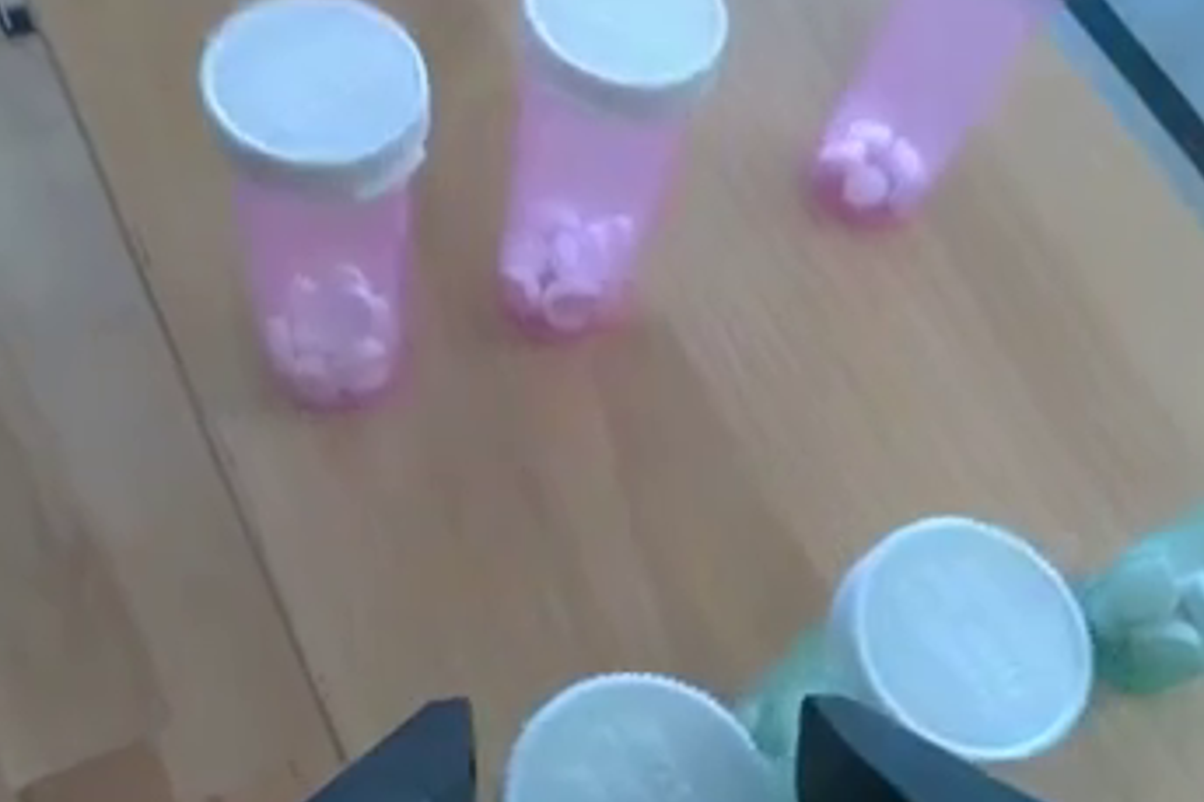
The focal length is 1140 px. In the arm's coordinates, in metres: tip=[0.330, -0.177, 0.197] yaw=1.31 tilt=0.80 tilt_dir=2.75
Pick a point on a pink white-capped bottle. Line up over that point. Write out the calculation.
Pink white-capped bottle: pixel (918, 96)
Going straight down, the gripper lands at: (658, 743)
Gap right in the picture ~ 0.056 m
Gap up in the picture ~ 0.120 m
Picture right, in the arm's axes = (cos(yaw), sin(yaw)) = (cos(1.31), sin(1.31)) = (0.258, 0.966)
Picture up, in the arm's axes = (-sin(yaw), cos(yaw)) = (-0.966, 0.258)
Move = gap right * picture right + gap up * picture up = 0.056 * (0.258, 0.966) + 0.120 * (-0.966, 0.258) = (-0.101, 0.085) m
New position = tip + move = (0.330, -0.177) + (-0.101, 0.085) = (0.229, -0.092) m
Distance to move = sqrt((-0.101)**2 + 0.085**2) = 0.132 m
Already lined up (within 0.02 m)? 0.132 >= 0.02, so no
